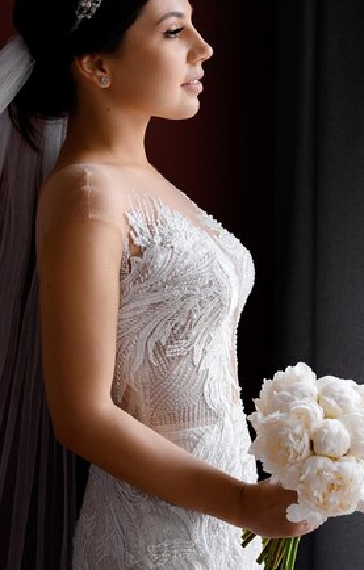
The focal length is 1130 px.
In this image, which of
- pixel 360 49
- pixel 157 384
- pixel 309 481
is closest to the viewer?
pixel 309 481

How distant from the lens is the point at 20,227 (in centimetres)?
217

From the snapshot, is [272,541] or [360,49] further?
[360,49]

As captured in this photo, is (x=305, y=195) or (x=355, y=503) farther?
(x=305, y=195)

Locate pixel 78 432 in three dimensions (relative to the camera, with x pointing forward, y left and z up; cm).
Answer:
(186, 17, -24)

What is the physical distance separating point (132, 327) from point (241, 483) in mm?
338

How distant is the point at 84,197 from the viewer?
191 centimetres

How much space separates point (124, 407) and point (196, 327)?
0.63 ft

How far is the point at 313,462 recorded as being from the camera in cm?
163

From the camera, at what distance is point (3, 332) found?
6.94ft

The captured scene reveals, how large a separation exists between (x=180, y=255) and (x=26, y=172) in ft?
1.36

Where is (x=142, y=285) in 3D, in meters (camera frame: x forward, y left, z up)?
(1.94, 0.07, 0.00)

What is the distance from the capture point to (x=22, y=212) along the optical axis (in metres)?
2.20

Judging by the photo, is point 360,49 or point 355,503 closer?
point 355,503

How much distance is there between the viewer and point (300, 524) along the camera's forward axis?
1774mm

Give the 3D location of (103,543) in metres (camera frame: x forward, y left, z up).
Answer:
(1.97, 0.14, -0.45)

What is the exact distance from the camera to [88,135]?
208 centimetres

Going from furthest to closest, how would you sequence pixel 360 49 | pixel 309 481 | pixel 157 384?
pixel 360 49
pixel 157 384
pixel 309 481

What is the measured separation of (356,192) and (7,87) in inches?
34.6

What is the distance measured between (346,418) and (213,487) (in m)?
0.28

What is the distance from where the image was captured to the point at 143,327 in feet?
6.46

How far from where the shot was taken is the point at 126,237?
1943 millimetres

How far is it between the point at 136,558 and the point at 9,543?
310mm
